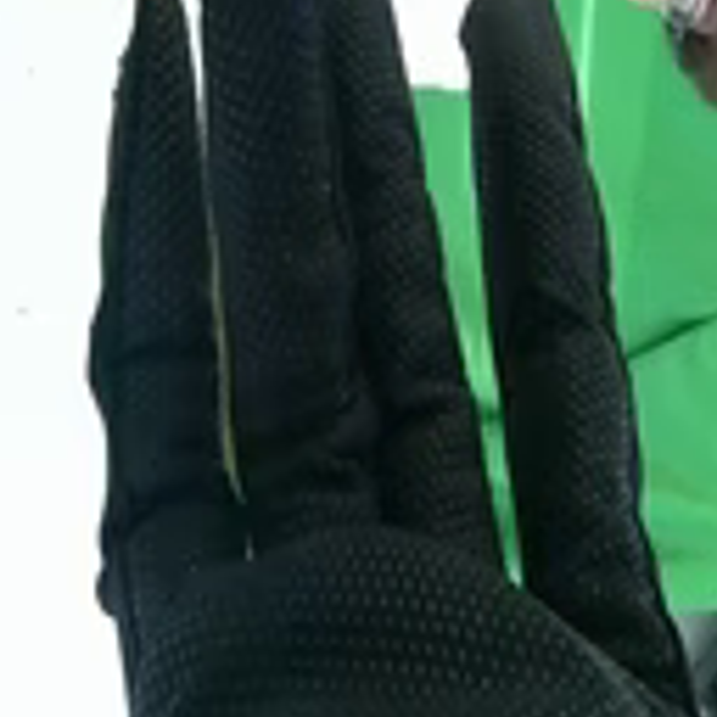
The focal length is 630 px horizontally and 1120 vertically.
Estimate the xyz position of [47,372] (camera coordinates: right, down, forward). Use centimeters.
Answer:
(-12.1, 0.3, 25.3)

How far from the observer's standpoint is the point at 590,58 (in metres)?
1.369

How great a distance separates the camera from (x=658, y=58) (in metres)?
1.352

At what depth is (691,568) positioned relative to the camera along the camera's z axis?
1465 mm

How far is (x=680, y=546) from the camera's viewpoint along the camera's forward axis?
1.464 metres

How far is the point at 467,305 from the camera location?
1.389 m

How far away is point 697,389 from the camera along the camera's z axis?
1.428m

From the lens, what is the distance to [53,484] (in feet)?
0.856

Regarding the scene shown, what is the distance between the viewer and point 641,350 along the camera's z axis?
1425 millimetres

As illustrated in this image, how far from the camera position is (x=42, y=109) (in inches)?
9.31
